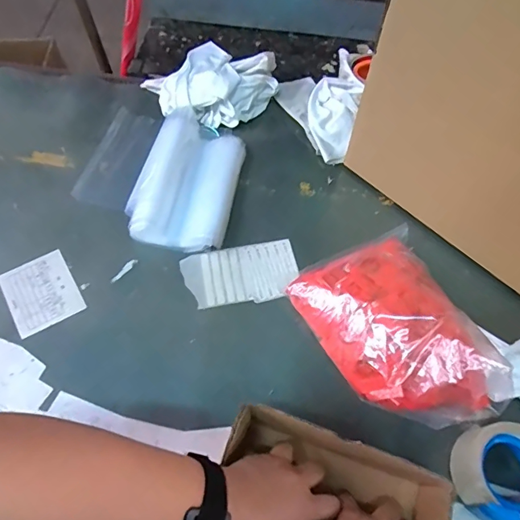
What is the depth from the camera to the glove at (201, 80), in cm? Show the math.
Opposite edges: (141, 84), (267, 106)
True size across the view ≈ 21.4 cm
Size in pixels = √((267 − 141)² + (106 − 84)²) = 128 px
Focal length ≈ 430 px
Distance = focal length × true size / size in pixels = 430 × 21.4 / 128 = 71.9 cm
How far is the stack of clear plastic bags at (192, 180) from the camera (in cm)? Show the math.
Opposite edges: (189, 107), (154, 245)
True size across the view ≈ 21.3 cm
Size in pixels = √((189 − 154)² + (245 − 107)²) = 142 px
Distance = focal length × true size / size in pixels = 430 × 21.3 / 142 = 64.5 cm
